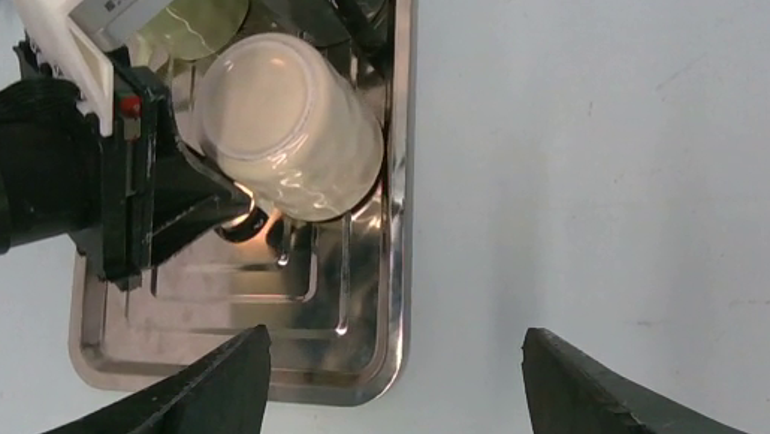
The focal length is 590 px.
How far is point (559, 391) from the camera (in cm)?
11.5
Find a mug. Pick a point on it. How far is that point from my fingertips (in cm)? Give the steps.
Where the fingertips would meet: at (395, 339), depth ≈ 14.9 cm
Mug: at (281, 123), depth ≈ 29.9 cm
Ahead = object depth - fingertip depth = 29.9 - 14.9 = 15.0 cm
Right of the fingertips ≈ -5.9 cm
Down from the fingertips ≈ -9.4 cm
Straight-line distance = sqrt(ahead^2 + right^2 + down^2) = sqrt(15.0^2 + (-5.9)^2 + (-9.4)^2) = 18.7 cm
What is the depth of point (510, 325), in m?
0.338
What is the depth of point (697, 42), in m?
0.321
